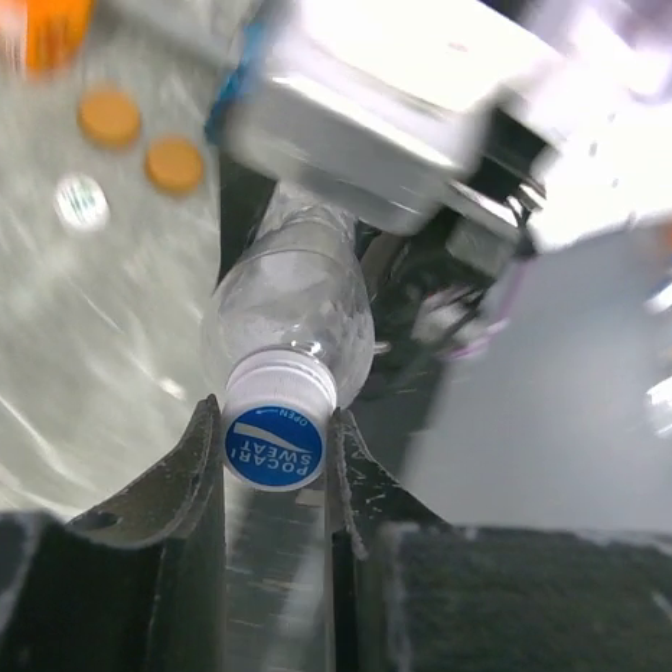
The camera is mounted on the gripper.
what sideways move puts the gripper in line with the yellow-orange juice bottle? Use millimetres. Leave out the unit. Count right as positive.
-158
Quick check: fingertips to the yellow-orange juice bottle, along the approach axis, how far? Use millimetres. Leave out the unit.
264
you're the gripper. is the cap at column 279, row 407 less than 30mm from your fingertips? Return a boolean.
true
